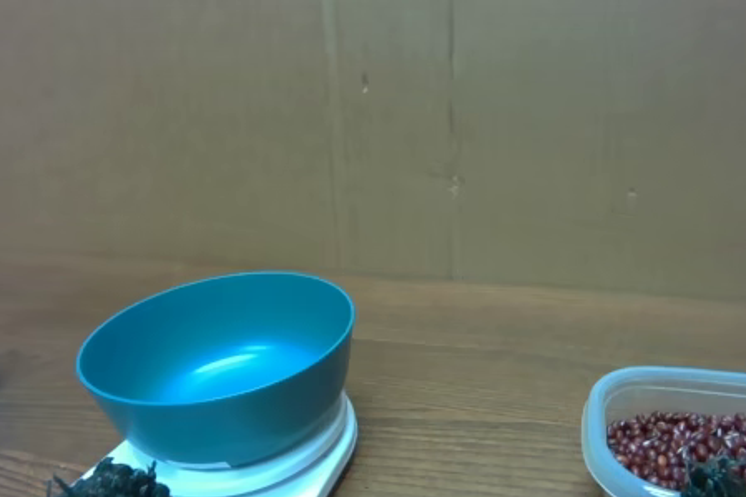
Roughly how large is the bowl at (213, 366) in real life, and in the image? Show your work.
Physical size: about 13.5 cm
Edge pixels: (95, 398), (349, 347)
Size in pixels = sqrt((349 - 95)^2 + (398 - 347)^2) = 259 px
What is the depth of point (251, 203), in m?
0.69
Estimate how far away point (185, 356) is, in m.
0.40
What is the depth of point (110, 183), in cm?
74.1
